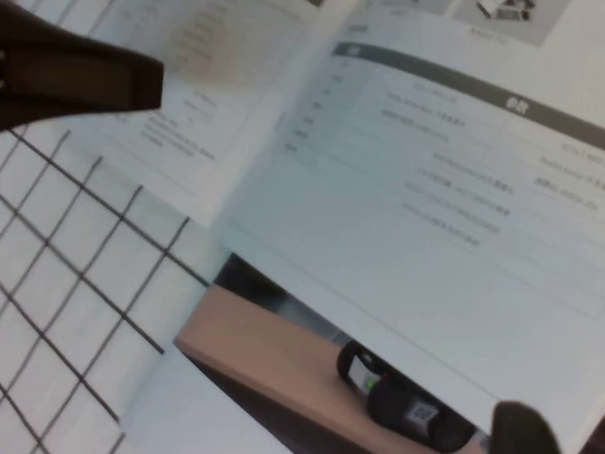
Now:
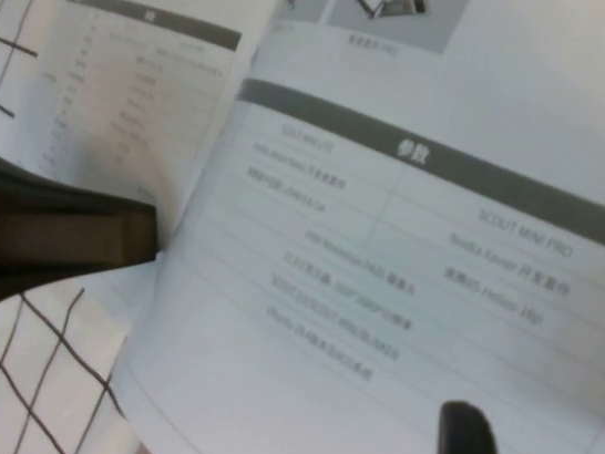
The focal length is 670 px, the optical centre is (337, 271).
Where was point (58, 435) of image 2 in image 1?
[113, 299]
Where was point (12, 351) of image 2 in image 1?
[63, 231]
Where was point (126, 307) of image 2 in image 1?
[202, 190]
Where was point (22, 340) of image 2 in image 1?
[75, 222]
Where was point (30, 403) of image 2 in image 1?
[82, 274]
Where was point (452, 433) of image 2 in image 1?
on the gripper
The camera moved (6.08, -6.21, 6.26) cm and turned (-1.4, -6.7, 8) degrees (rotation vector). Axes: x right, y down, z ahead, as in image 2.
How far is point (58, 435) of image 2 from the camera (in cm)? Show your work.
Same point in image 1: (113, 299)
Lens distortion: small
Without the rotation = (113, 299) rotated by (1.4, 6.7, -8) degrees = (202, 307)
Parallax in x = 202 − 58 = 144 px
Pixels from centre = 202 − 337 = -135 px
Depth = (focal length × move right − pixels from centre × move ahead) ÷ parallax = (670 × 6.08 − (-135) × 6.26) ÷ 144 = (4073.6 − (-845.1)) ÷ 144 = 4918.7 ÷ 144 = 34.2 cm
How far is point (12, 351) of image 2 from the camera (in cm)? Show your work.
Same point in image 1: (63, 231)
Lens distortion: small
Without the rotation = (63, 231) rotated by (1.4, 6.7, -8) degrees = (146, 248)
Parallax in x = 146 − 12 = 134 px
Pixels from centre = 146 − 337 = -191 px
Depth = (focal length × move right − pixels from centre × move ahead) ÷ parallax = (670 × 6.08 − (-191) × 6.26) ÷ 134 = (4073.6 − (-1195.66)) ÷ 134 = 5269.26 ÷ 134 = 39.3 cm
